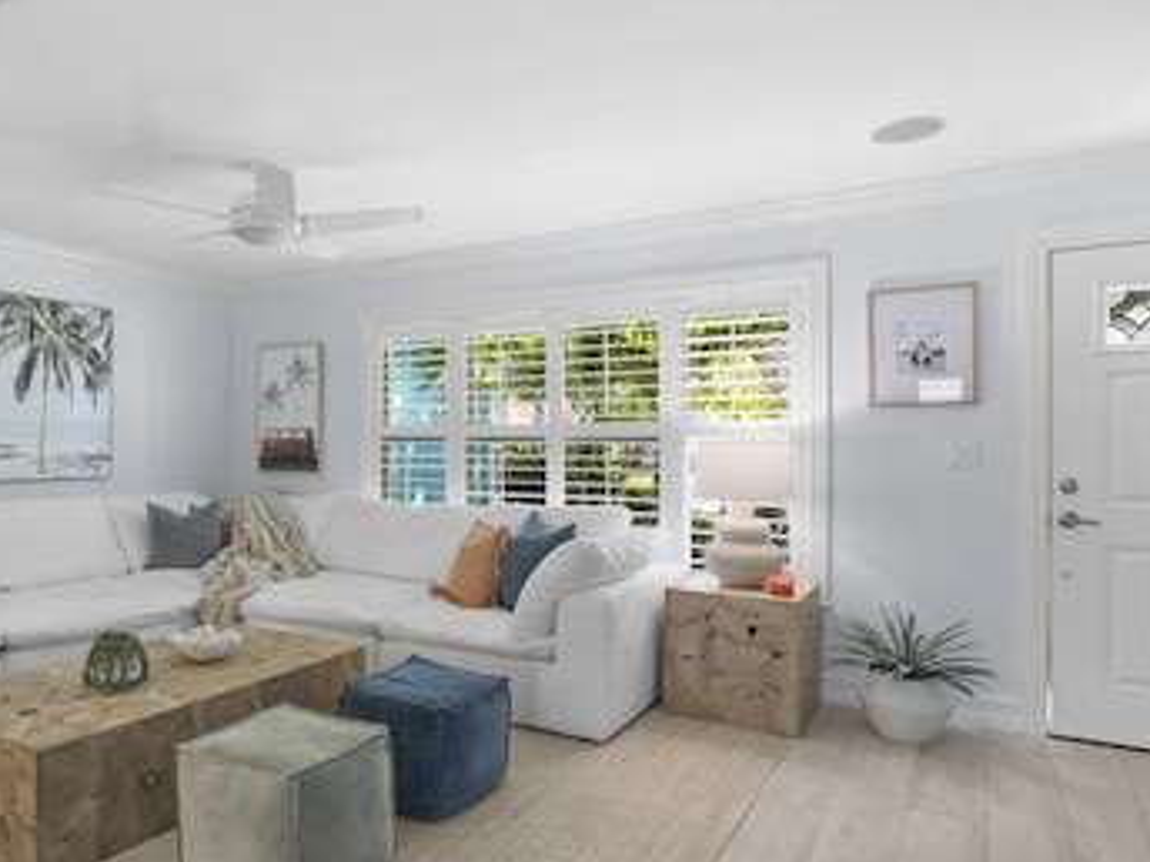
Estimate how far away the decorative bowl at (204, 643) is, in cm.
305.7
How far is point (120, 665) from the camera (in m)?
2.753
